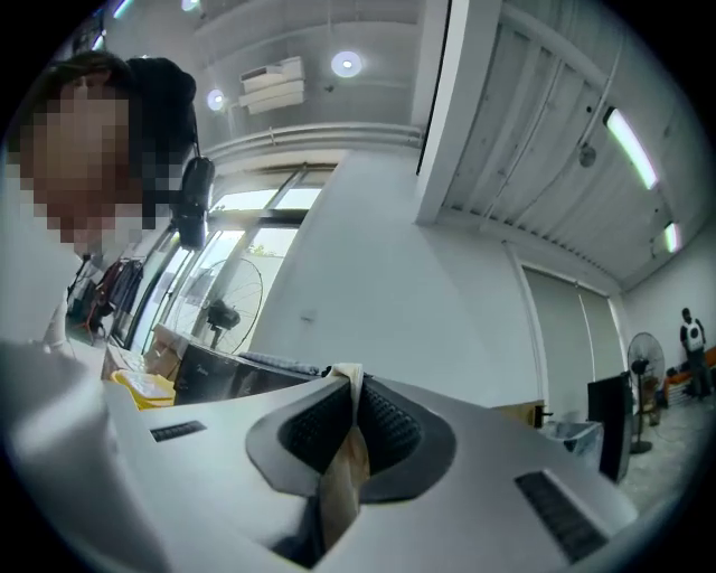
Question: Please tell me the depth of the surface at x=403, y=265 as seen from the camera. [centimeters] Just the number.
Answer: 138.0

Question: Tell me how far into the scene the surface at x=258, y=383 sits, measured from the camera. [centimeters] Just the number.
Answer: 29.0

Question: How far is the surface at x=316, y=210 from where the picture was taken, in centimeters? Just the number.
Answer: 173.0

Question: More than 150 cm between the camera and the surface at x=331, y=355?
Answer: no

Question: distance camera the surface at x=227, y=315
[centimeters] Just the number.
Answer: 93.0

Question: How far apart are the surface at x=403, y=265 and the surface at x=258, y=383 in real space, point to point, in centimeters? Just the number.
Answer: 130.5

